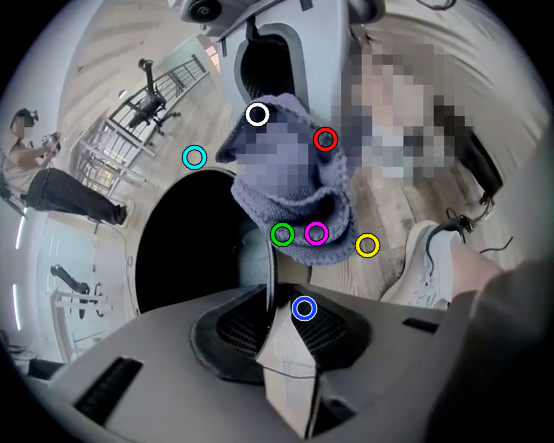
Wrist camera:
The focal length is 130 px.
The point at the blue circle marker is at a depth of 6 centimeters.
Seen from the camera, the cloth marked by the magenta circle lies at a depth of 6 centimeters.
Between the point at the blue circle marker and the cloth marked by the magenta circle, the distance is 4 centimeters.
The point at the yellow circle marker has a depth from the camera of 27 centimeters.
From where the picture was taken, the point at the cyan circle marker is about 64 centimeters away.
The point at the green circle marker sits 6 centimeters from the camera.
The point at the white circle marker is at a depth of 5 centimeters.
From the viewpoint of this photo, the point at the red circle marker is 5 centimeters away.
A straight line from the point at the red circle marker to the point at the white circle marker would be 3 centimeters long.
